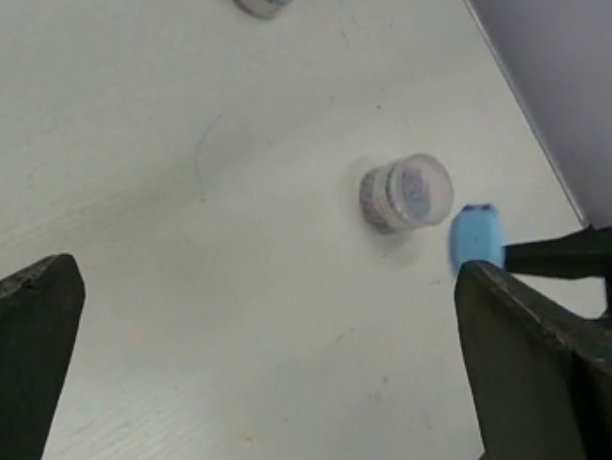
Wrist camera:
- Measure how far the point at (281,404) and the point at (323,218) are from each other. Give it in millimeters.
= 148
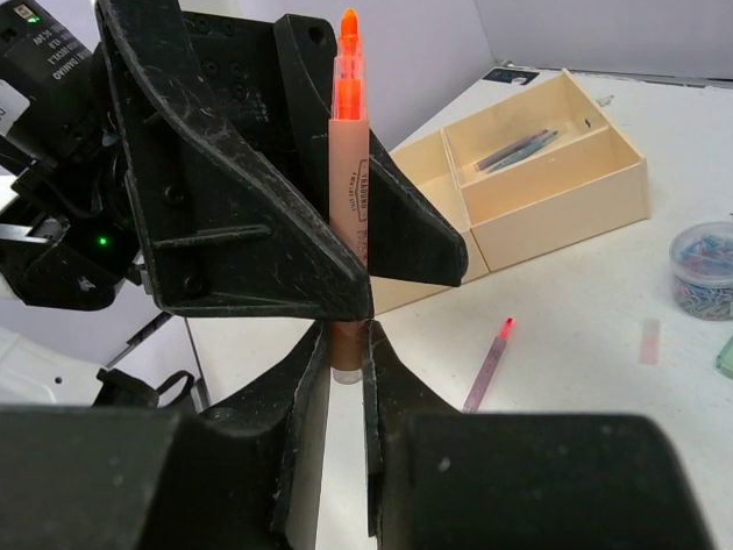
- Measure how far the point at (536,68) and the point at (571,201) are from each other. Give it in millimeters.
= 437
